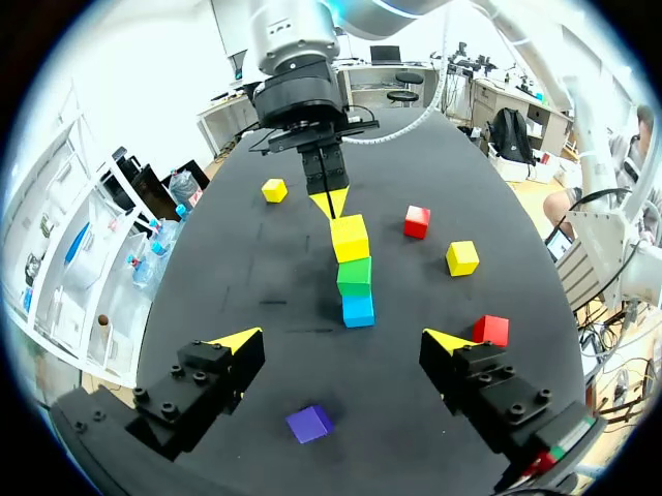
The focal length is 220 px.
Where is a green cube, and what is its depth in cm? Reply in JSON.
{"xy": [355, 274], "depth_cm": 19.5}
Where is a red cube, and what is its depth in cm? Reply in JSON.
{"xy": [417, 221], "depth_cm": 26.0}
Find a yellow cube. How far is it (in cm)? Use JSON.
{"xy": [462, 260], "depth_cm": 21.8}
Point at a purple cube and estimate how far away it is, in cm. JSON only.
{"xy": [308, 424], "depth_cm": 14.7}
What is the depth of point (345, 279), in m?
0.194
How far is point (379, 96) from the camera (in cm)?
215.8
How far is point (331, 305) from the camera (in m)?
0.245
